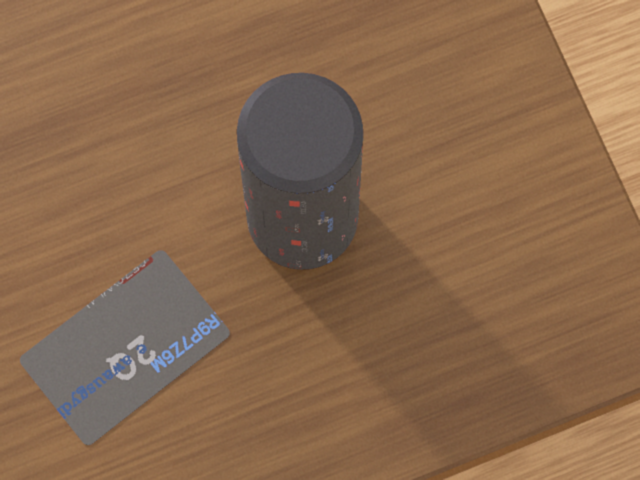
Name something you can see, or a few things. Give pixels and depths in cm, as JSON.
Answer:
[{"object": "can", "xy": [301, 169], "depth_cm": 86.5}]

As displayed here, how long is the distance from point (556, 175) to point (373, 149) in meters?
0.089

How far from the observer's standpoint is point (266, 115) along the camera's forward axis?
2.857ft

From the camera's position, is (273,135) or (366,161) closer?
(273,135)

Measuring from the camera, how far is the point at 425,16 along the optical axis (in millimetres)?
1026

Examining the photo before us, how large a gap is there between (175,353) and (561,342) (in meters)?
0.181

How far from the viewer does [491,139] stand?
3.310ft

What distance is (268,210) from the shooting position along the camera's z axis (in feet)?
2.969

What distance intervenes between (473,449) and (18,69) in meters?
0.287

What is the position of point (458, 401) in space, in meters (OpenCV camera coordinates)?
(0.065, 0.075, 0.975)

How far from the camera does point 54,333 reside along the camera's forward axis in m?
0.983

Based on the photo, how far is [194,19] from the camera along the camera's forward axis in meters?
1.026

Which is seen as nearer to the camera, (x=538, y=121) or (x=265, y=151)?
(x=265, y=151)

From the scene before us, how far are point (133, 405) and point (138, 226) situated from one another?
3.42 inches

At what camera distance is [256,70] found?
101.8cm

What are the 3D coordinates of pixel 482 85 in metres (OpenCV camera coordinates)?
(0.079, -0.075, 1.016)

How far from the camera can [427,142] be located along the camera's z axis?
3.309ft
